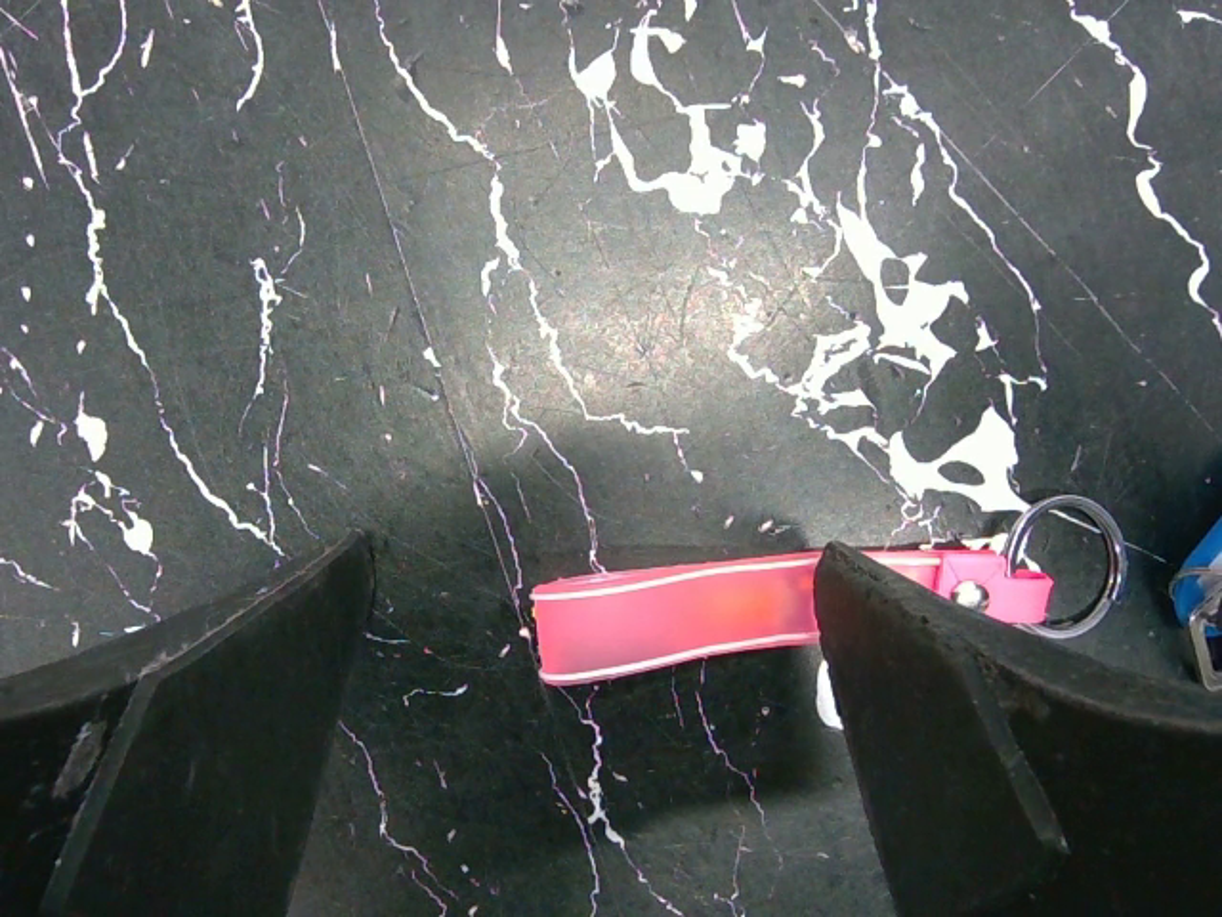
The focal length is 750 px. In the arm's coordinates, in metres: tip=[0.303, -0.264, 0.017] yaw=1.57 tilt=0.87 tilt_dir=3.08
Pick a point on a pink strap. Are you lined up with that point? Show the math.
Pink strap: at (608, 625)
Where the gripper would land if lowered straight down: (586, 556)
Offset right in the picture ≈ 0.004 m
Offset up in the picture ≈ -0.011 m
Picture right, in the arm's axes = (cos(yaw), sin(yaw)) = (cos(1.57), sin(1.57)) = (0.001, 1.000)
Picture up, in the arm's axes = (-sin(yaw), cos(yaw)) = (-1.000, 0.001)
Move = offset right × picture right + offset up × picture up = 0.004 × (0.001, 1.000) + (-0.011) × (-1.000, 0.001) = (0.011, 0.004) m
Target = tip + move = (0.303, -0.264) + (0.011, 0.004) = (0.314, -0.260) m
Distance to move = √(0.011² + 0.004²) = 0.012 m
Lined up (within 0.02 m)? 0.012 < 0.02, so yes
